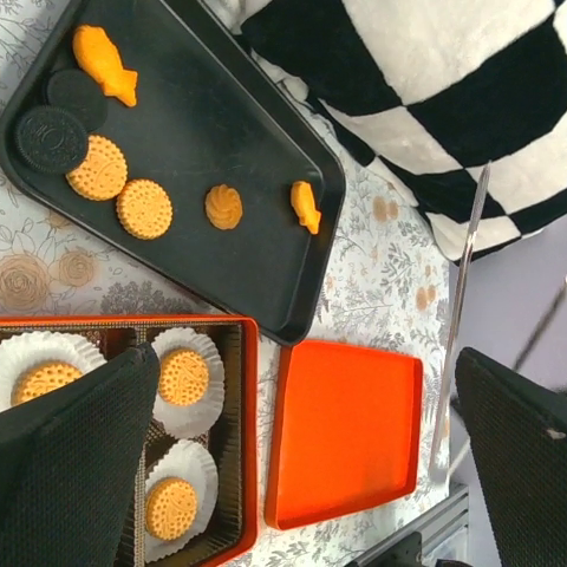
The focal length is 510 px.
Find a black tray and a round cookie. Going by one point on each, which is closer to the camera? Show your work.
Black tray: pixel (214, 130), depth: about 48.5 cm
Round cookie: pixel (144, 206), depth: about 40.8 cm
Compare the depths: 40.8 < 48.5
Closer to the camera: round cookie
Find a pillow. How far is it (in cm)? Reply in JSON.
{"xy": [454, 83], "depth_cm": 48.3}
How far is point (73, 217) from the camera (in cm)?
34.9
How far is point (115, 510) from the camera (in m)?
0.115
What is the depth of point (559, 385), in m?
0.878
